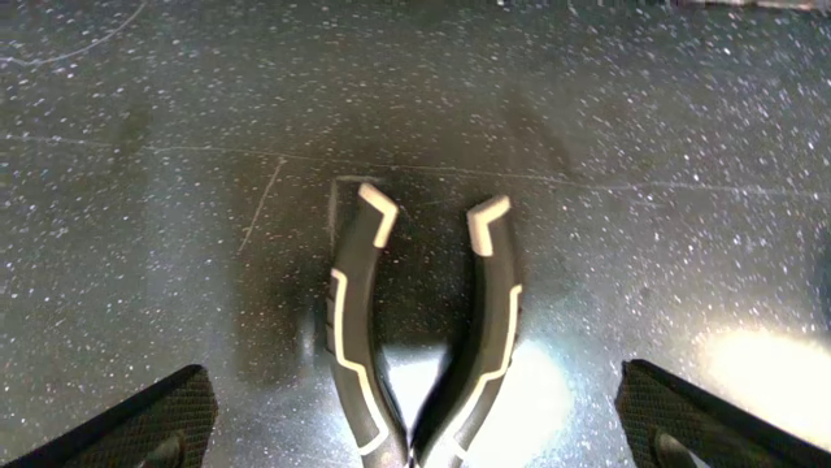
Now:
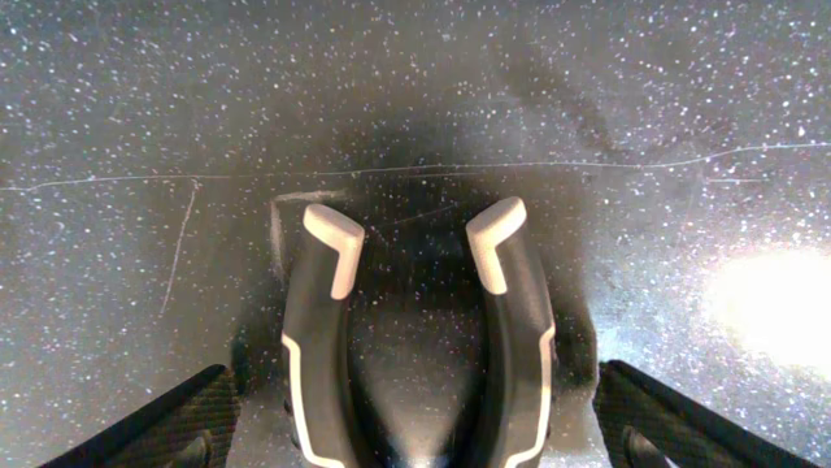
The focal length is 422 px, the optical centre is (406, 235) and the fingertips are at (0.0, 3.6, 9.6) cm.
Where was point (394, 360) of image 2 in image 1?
[404, 306]
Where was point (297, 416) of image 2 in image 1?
[337, 330]
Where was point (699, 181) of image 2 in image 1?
[628, 202]
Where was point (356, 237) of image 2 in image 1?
[395, 206]
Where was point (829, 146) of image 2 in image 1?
[713, 189]
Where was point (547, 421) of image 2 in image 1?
[510, 352]
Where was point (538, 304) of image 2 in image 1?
[512, 268]
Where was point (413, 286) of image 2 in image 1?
[425, 252]
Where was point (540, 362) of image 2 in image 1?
[510, 308]
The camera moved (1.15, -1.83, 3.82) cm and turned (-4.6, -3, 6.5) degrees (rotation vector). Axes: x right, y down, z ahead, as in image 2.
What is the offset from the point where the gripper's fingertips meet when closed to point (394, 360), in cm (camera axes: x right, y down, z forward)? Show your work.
In image 1: (404, 306)
Lens distortion: small
Without the rotation = (404, 306) rotated by (4.6, 3, -6.5) degrees = (432, 270)
Disparity in y = 270 - 360 = -90 px
Pixels from centre = 270 - 235 = 35 px
Depth = (focal length * move down - pixels from centre * move ahead) / disparity = (422 * (-1.83) - 35 * 3.82) / (-90) = (-772.26 - 133.7) / (-90) = -905.96 / (-90) = 10.1 cm
Right of the camera = (x - centre x) * depth / focal length = (394 - 406) * 10.1 / 422 = -0.3 cm
Down from the camera = (y - centre y) * depth / focal length = (360 - 235) * 10.1 / 422 = 3.0 cm
From the fingertips = (right, down, depth) - fingertips = (-0.3, 3.0, 10.1) - (0.0, 3.6, 9.6) = (-0.3, -0.6, 0.5) cm
Between the fingers? maybe
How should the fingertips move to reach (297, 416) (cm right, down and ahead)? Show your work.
In image 1: (337, 330)
Lens distortion: small
Without the rotation = (337, 330) rotated by (4.6, 3, -6.5) degrees = (369, 300)
Disparity in y = 300 - 416 = -116 px
Pixels from centre = 300 - 235 = 65 px
Depth = (focal length * move down - pixels from centre * move ahead) / disparity = (422 * (-1.83) - 65 * 3.82) / (-116) = (-772.26 - 248.3) / (-116) = -1020.56 / (-116) = 8.8 cm
Right of the camera = (x - centre x) * depth / focal length = (297 - 406) * 8.8 / 422 = -2.3 cm
Down from the camera = (y - centre y) * depth / focal length = (416 - 235) * 8.8 / 422 = 3.8 cm
From the fingertips = (right, down, depth) - fingertips = (-2.3, 3.8, 8.8) - (0.0, 3.6, 9.6) = (-2.3, 0.2, -0.8) cm
Between the fingers? maybe
